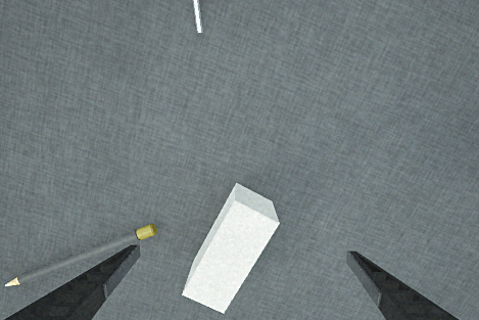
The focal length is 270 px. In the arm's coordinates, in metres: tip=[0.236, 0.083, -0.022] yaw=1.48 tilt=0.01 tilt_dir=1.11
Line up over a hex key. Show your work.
Hex key: at (197, 14)
Where the gripper would land: (243, 232)
Error right in the picture ≈ -0.032 m
Error up in the picture ≈ 0.131 m
Picture right, in the arm's axes = (cos(yaw), sin(yaw)) = (cos(1.48), sin(1.48)) = (0.091, 0.996)
Picture up, in the arm's axes = (-sin(yaw), cos(yaw)) = (-0.996, 0.091)
Move = error right · picture right + error up · picture up = -0.032 · (0.091, 0.996) + 0.131 · (-0.996, 0.091) = (-0.133, -0.020) m
New position = tip + move = (0.236, 0.083) + (-0.133, -0.020) = (0.103, 0.063) m
Length of the move = √((-0.133)² + (-0.020)²) = 0.134 m
Already lined up (within 0.02 m)? 0.134 ≥ 0.02, so no
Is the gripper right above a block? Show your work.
Block: at (231, 248)
Where the gripper would land: (243, 232)
Error right in the picture ≈ -0.007 m
Error up in the picture ≈ -0.012 m
Picture right, in the arm's axes = (cos(yaw), sin(yaw)) = (cos(1.48), sin(1.48)) = (0.091, 0.996)
Picture up, in the arm's axes = (-sin(yaw), cos(yaw)) = (-0.996, 0.091)
Move = error right · picture right + error up · picture up = -0.007 · (0.091, 0.996) + (-0.012) · (-0.996, 0.091) = (0.011, -0.008) m
New position = tip + move = (0.236, 0.083) + (0.011, -0.008) = (0.247, 0.075) m
Length of the move = √(0.011² + (-0.008)²) = 0.014 m
Lined up (within 0.02 m)? 0.014 < 0.02, so yes
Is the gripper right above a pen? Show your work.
Pen: at (85, 255)
Where the gripper would land: (243, 232)
Error right in the picture ≈ -0.124 m
Error up in the picture ≈ -0.039 m
Picture right, in the arm's axes = (cos(yaw), sin(yaw)) = (cos(1.48), sin(1.48)) = (0.091, 0.996)
Picture up, in the arm's axes = (-sin(yaw), cos(yaw)) = (-0.996, 0.091)
Move = error right · picture right + error up · picture up = -0.124 · (0.091, 0.996) + (-0.039) · (-0.996, 0.091) = (0.028, -0.127) m
New position = tip + move = (0.236, 0.083) + (0.028, -0.127) = (0.264, -0.044) m
Length of the move = √(0.028² + (-0.127)²) = 0.130 m
Lined up (within 0.02 m)? 0.130 ≥ 0.02, so no
